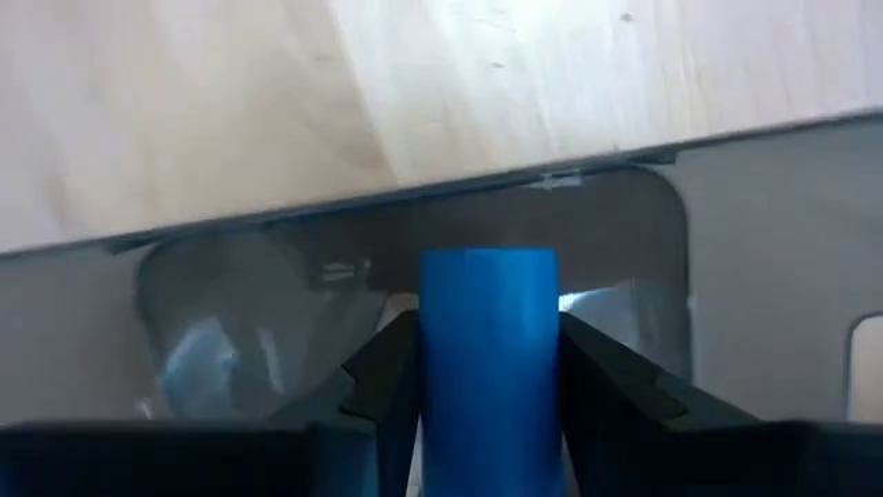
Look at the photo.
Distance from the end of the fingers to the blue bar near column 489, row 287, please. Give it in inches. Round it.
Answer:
1 in.
